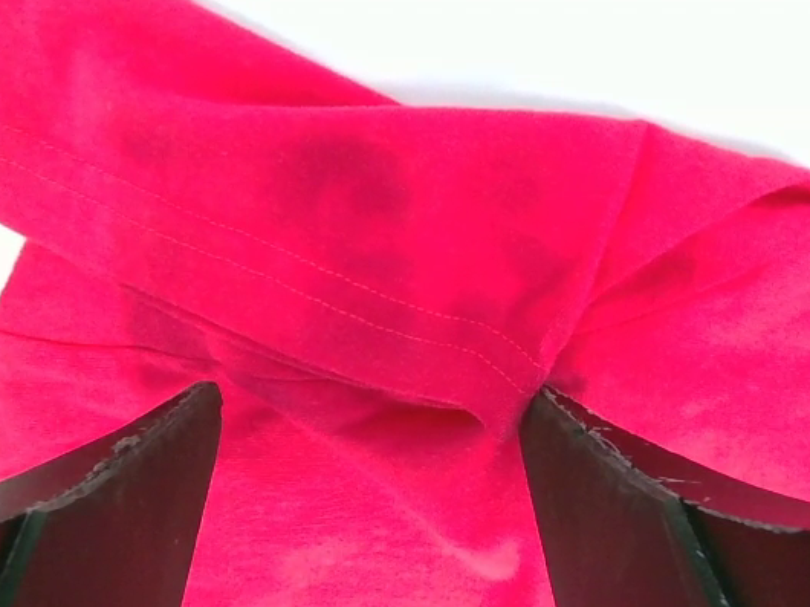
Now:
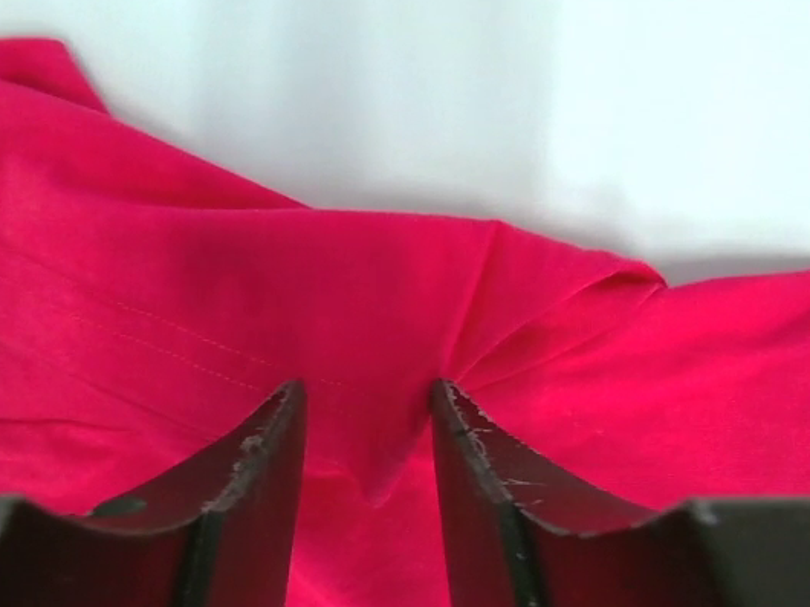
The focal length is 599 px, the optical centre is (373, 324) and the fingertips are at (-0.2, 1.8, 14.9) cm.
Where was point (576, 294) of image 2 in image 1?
[742, 209]
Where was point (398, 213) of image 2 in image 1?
[520, 110]
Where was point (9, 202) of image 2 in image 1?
[80, 103]
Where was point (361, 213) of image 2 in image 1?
[471, 109]
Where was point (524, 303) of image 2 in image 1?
[679, 218]
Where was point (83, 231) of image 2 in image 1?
[163, 136]
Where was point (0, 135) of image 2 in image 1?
[68, 24]
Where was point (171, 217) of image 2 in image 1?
[265, 120]
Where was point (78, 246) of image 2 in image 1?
[158, 154]
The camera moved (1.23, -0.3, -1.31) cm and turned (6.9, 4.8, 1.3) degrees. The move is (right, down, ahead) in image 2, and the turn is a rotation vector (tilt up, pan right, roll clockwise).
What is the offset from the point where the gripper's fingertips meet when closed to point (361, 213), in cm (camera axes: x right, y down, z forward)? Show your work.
Match in image 1: (471, 109)
Lens distortion: small
Without the rotation = (471, 109) rotated by (-6.9, -4.8, -1.3) degrees = (414, 188)
Disparity in x = 414 - 361 = 53 px
Pixels from centre = 414 - 373 = 41 px
Depth = (focal length * move right - pixels from centre * move ahead) / disparity = (599 * 1.23 - 41 * (-1.31)) / 53 = (736.77 - (-53.71)) / 53 = 790.48 / 53 = 14.9 cm
Right of the camera = (x - centre x) * depth / focal length = (361 - 373) * 14.9 / 599 = -0.3 cm
Down from the camera = (y - centre y) * depth / focal length = (213 - 324) * 14.9 / 599 = -2.8 cm
From the fingertips = (right, down, depth) - fingertips = (-0.3, -2.8, 14.9) - (-0.2, 1.8, 14.9) = (-0.1, -4.6, 0.0) cm
Between the fingers? no
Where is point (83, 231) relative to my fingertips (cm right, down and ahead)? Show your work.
Match in image 1: (163, 136)
Lens distortion: small
Without the rotation = (163, 136) rotated by (-6.9, -4.8, -1.3) degrees = (109, 213)
Disparity in x = 109 - 83 = 26 px
Pixels from centre = 109 - 373 = -264 px
Depth = (focal length * move right - pixels from centre * move ahead) / disparity = (599 * 1.23 - (-264) * (-1.31)) / 26 = (736.77 - 345.84) / 26 = 390.93 / 26 = 15.0 cm
Right of the camera = (x - centre x) * depth / focal length = (83 - 373) * 15.0 / 599 = -7.3 cm
Down from the camera = (y - centre y) * depth / focal length = (231 - 324) * 15.0 / 599 = -2.3 cm
From the fingertips = (right, down, depth) - fingertips = (-7.3, -2.3, 15.0) - (-0.2, 1.8, 14.9) = (-7.1, -4.1, 0.1) cm
Between the fingers? no
